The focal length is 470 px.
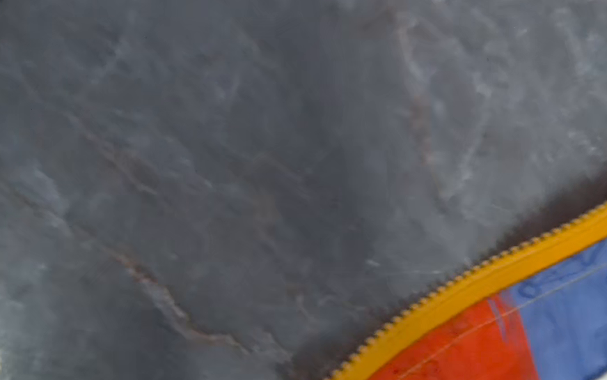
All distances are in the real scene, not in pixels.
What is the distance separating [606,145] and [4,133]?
0.548 feet

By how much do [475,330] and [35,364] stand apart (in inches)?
4.48

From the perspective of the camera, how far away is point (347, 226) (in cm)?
12.4

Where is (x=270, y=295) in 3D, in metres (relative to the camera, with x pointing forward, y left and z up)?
(0.117, 0.008, -0.025)

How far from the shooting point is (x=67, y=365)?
10.4 cm

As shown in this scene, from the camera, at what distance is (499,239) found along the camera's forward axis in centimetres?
14.0

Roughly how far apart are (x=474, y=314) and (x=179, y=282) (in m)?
0.09

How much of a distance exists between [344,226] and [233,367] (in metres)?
0.04

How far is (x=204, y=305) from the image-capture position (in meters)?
0.11

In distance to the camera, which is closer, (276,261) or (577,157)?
(276,261)

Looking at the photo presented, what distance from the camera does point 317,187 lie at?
4.74 inches

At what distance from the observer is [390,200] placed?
5.00 inches

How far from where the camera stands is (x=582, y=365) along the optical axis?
0.442 feet

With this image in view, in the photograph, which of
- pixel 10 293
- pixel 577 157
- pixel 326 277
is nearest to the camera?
pixel 10 293

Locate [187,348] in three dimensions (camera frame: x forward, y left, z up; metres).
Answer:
(0.111, 0.027, -0.036)

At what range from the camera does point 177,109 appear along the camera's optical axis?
0.360 feet

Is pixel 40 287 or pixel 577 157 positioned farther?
pixel 577 157

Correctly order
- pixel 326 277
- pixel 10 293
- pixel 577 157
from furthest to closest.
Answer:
pixel 577 157, pixel 326 277, pixel 10 293

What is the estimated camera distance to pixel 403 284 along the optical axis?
130 millimetres

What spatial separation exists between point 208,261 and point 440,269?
6.6 centimetres

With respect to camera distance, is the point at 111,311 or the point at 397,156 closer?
the point at 111,311

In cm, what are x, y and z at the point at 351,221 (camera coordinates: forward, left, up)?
(12.4, -1.3, -0.8)

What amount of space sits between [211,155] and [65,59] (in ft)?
0.11
